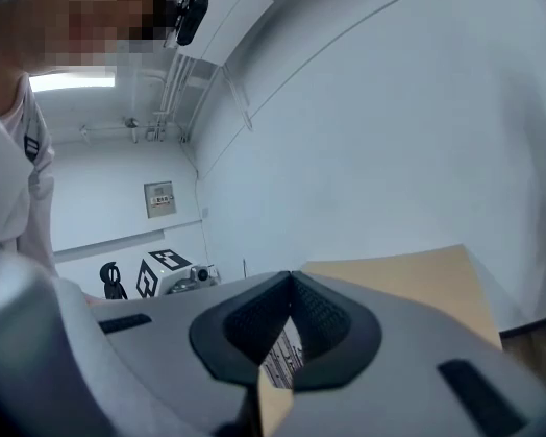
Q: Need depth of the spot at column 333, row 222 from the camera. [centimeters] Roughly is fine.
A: Estimated at 96 cm.
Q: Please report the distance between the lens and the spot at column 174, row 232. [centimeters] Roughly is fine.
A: I'd say 235 cm.
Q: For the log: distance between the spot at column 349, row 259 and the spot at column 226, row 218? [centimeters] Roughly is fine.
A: Around 157 cm, point to point.
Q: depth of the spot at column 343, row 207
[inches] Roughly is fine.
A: Somewhere near 35 in.
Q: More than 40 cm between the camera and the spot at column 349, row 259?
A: Yep.
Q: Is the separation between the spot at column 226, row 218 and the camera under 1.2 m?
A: Nope.
